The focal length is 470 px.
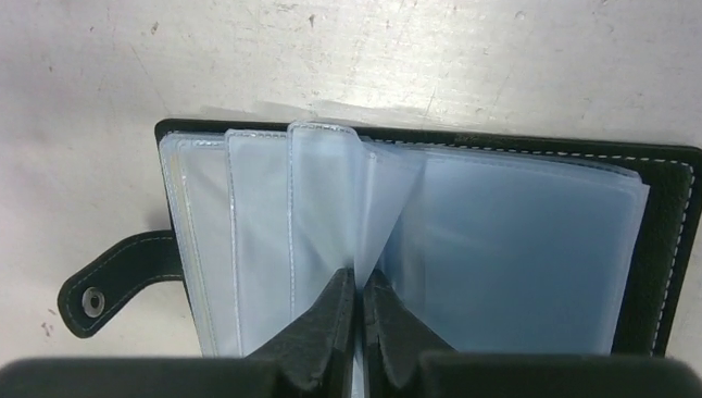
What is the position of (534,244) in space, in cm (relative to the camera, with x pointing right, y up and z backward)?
(5.0, -1.2, -12.6)

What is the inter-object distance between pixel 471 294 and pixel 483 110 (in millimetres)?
53

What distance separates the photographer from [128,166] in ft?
0.579

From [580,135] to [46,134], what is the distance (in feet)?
0.623

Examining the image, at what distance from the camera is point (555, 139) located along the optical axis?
117mm

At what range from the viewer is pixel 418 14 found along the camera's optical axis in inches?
4.69

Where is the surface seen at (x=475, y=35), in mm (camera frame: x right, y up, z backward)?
(31, 40, -116)

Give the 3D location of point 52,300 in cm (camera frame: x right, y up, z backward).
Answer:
(-14.4, -4.9, -22.9)

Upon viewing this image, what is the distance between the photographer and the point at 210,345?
0.178 m

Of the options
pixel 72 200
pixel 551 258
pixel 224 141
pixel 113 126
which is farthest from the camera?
pixel 72 200

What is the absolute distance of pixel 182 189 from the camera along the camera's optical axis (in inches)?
6.31

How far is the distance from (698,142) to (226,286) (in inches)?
5.65

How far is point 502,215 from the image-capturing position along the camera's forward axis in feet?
0.415

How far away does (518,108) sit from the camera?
4.64 inches

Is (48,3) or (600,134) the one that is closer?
(600,134)

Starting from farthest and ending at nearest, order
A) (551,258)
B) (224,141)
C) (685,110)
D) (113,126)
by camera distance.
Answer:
(113,126), (224,141), (551,258), (685,110)

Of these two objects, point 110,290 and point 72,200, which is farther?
point 72,200

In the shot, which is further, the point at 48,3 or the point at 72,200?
the point at 72,200

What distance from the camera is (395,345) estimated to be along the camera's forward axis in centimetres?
8.3

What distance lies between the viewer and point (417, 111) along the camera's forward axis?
0.420 ft

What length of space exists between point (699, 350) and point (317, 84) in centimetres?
12.8

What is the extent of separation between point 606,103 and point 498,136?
26 millimetres
